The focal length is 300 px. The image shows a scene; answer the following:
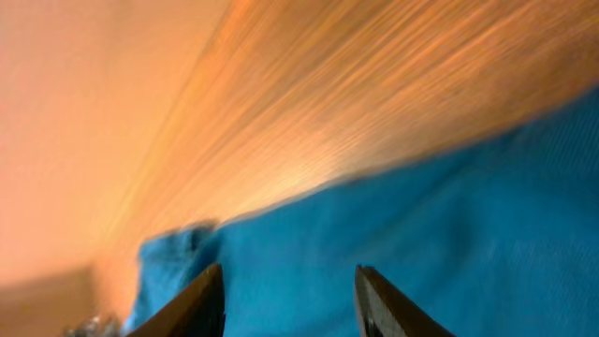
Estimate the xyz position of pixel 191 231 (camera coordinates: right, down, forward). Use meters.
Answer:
(-0.123, 0.075, 0.355)

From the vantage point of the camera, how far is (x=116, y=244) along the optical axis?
2.047ft

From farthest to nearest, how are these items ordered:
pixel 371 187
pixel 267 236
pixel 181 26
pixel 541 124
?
pixel 181 26 → pixel 267 236 → pixel 371 187 → pixel 541 124

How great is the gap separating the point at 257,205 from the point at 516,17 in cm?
20.5

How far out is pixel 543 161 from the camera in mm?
119

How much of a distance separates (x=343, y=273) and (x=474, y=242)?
8.4 centimetres

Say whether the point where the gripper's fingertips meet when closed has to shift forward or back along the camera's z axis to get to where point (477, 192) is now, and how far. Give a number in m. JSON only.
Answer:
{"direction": "forward", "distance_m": 0.042}

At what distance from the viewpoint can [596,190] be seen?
0.109m

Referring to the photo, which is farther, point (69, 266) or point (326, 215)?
point (69, 266)

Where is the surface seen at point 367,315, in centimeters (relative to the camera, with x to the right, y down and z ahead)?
(1.9, 4.0, 8.2)

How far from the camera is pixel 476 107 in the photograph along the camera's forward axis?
0.135m

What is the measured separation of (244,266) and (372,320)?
21.5 cm

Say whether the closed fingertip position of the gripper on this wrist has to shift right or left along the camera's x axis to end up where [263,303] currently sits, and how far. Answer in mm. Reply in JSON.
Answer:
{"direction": "left", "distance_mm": 28}

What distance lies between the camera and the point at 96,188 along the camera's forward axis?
1.650 feet

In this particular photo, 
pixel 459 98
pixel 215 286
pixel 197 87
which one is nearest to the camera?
pixel 215 286

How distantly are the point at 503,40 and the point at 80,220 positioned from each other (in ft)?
2.363

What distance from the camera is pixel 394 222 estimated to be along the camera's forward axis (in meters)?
0.167

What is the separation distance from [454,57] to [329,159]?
90mm

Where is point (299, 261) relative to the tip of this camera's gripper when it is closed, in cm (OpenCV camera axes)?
(0.2, 3.5, 13.0)

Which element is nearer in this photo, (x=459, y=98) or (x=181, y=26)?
(x=459, y=98)

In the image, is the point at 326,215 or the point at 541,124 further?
the point at 326,215

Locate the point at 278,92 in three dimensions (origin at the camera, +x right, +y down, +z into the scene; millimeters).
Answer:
(-14, -57, 231)

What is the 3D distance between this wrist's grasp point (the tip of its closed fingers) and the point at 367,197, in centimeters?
9.6

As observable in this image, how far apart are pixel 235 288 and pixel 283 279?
77mm

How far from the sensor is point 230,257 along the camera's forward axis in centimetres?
29.5

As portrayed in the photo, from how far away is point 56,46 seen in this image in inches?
10.00

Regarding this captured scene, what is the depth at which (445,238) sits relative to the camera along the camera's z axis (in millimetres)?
148
